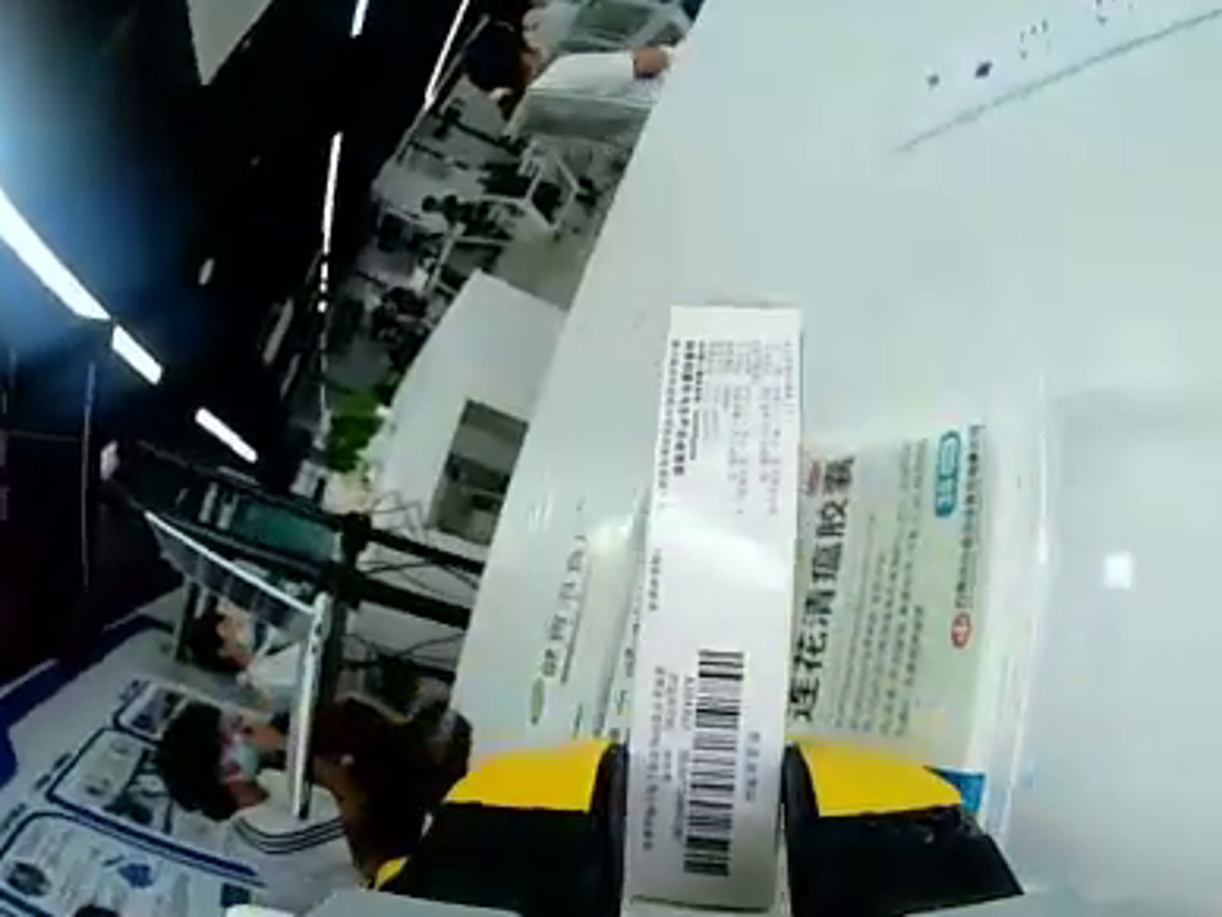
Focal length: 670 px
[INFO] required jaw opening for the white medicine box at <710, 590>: 2.7 cm
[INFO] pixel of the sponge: Not found
